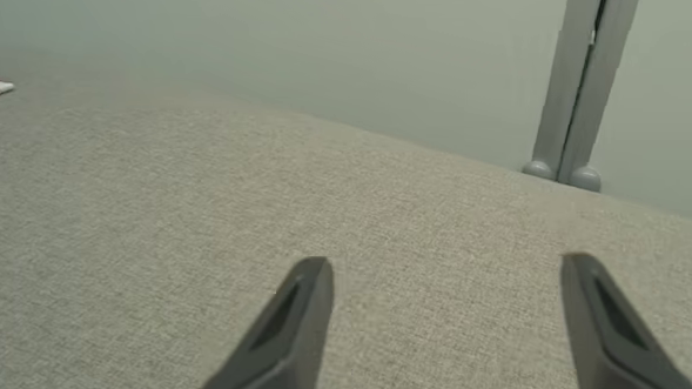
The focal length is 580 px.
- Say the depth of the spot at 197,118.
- Roughly 0.445 m.
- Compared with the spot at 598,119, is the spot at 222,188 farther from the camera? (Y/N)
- N
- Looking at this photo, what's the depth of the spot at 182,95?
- It's roughly 0.482 m from the lens.
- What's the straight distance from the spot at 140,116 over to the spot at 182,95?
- They're about 0.052 m apart.
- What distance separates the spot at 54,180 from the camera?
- Depth: 0.357 m.
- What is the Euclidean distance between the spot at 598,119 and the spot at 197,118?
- Best guess: 0.440 m.
